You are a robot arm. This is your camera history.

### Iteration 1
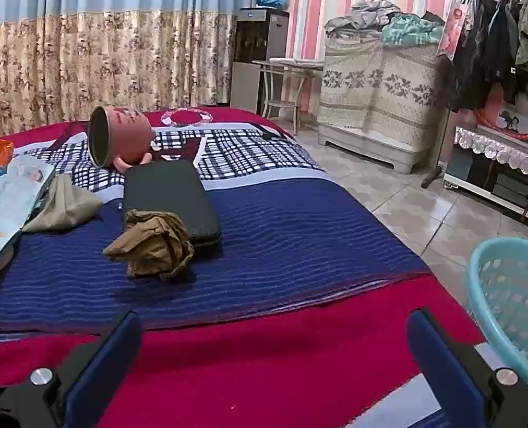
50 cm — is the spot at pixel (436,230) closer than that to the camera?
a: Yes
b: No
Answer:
b

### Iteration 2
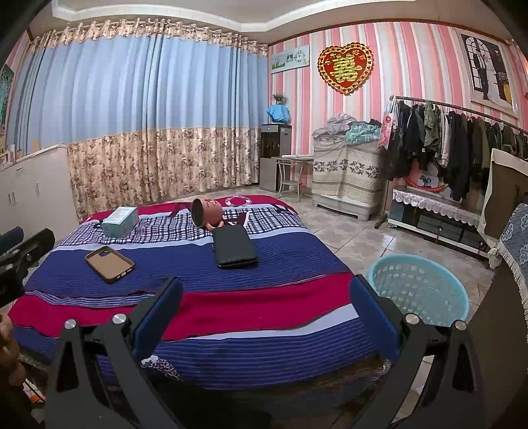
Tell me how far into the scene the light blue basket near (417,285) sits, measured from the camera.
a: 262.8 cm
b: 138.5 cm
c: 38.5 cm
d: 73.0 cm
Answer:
c
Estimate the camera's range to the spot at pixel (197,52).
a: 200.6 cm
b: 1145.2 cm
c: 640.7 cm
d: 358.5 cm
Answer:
a
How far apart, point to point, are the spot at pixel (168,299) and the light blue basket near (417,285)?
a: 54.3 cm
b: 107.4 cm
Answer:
a
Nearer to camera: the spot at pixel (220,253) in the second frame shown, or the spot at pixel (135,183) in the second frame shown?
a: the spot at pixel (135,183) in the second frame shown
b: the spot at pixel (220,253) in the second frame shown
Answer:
b
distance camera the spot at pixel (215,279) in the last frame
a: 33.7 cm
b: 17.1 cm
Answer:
a
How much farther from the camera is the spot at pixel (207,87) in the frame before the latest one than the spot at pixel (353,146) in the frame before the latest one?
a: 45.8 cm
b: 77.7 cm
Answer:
b
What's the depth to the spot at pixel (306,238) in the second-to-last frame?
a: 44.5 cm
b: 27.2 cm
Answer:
b
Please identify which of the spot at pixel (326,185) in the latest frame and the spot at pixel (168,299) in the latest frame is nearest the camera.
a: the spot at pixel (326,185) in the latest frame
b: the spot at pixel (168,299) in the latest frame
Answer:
b
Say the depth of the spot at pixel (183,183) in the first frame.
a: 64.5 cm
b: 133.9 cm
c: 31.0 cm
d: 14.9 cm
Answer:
c
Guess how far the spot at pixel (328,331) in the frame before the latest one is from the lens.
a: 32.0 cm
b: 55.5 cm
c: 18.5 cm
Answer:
c
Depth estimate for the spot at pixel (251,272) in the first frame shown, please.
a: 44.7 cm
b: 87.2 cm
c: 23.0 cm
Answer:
c
